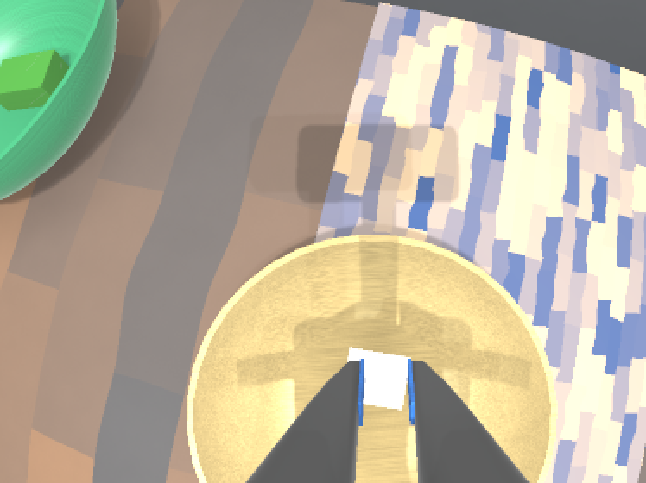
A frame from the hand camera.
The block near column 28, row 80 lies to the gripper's left.
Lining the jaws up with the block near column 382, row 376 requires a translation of 1 millimeter to the left and 38 millimeters down.
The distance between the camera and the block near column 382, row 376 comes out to 213 millimeters.
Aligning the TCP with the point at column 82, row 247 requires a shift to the left.
